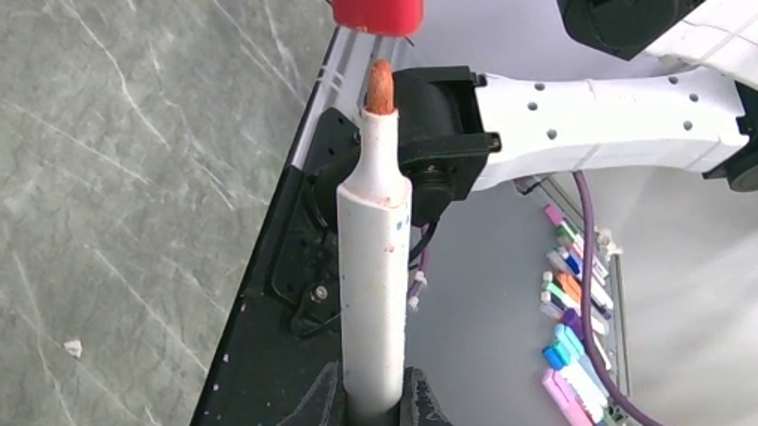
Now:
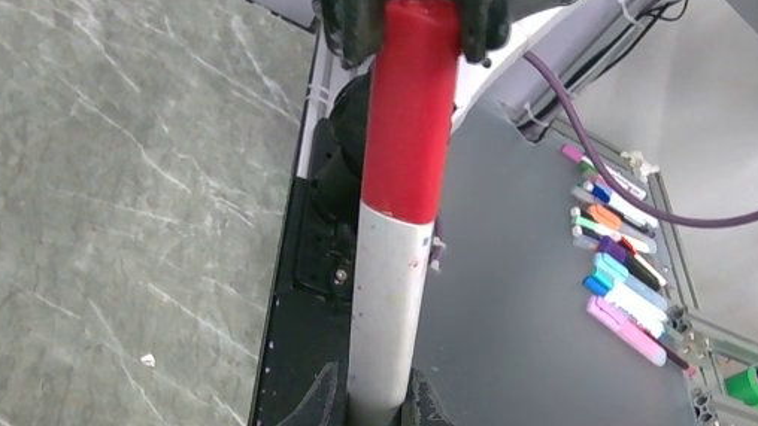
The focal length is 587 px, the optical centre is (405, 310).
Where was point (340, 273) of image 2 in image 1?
[321, 290]
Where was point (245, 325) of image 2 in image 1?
[201, 327]
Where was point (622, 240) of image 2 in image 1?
[584, 316]
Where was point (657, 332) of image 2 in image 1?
[597, 417]
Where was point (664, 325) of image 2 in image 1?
[604, 411]
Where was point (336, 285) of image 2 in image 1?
[312, 302]
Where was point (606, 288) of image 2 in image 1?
[563, 362]
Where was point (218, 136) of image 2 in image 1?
[215, 92]
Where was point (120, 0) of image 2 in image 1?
out of view
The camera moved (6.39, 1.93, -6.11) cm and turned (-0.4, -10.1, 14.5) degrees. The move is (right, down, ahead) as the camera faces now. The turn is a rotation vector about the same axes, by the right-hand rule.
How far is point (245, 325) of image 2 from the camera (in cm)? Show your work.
Match in image 1: (201, 327)
Lens distortion: small
Without the rotation = (201, 327) rotated by (0.4, 10.1, -14.5) degrees = (320, 358)
Parallax in x = 320 - 245 = 75 px
Pixels from centre = 320 - 405 = -85 px
Depth = (focal length * move right - pixels from centre * move ahead) / parallax = (587 * 6.39 - (-85) * (-6.11)) / 75 = (3750.93 - 519.35) / 75 = 3231.58 / 75 = 43.1 cm
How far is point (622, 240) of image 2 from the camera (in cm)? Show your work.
Match in image 1: (584, 316)
Lens distortion: small
Without the rotation = (584, 316) rotated by (0.4, 10.1, -14.5) degrees = (699, 250)
Parallax in x = 699 - 622 = 77 px
Pixels from centre = 699 - 405 = 294 px
Depth = (focal length * move right - pixels from centre * move ahead) / parallax = (587 * 6.39 - 294 * (-6.11)) / 77 = (3750.93 - (-1796.34)) / 77 = 5547.27 / 77 = 72.0 cm
